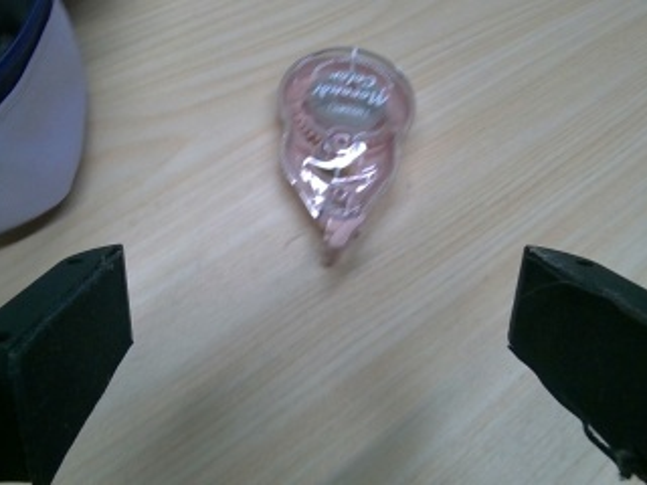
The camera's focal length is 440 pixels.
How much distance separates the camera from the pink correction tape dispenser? 16.4 cm
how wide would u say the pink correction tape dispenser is 4.0 cm
